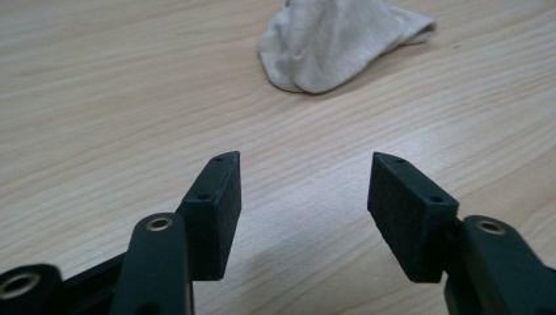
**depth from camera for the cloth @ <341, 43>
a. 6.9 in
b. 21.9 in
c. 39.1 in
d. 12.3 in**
a

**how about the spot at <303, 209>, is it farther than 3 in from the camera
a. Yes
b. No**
a

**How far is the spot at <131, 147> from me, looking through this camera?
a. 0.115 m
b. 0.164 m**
b

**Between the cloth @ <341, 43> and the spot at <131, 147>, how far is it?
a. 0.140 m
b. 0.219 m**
a

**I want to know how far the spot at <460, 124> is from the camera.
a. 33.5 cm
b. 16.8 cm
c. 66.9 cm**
b

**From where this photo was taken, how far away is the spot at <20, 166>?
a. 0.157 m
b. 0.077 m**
a

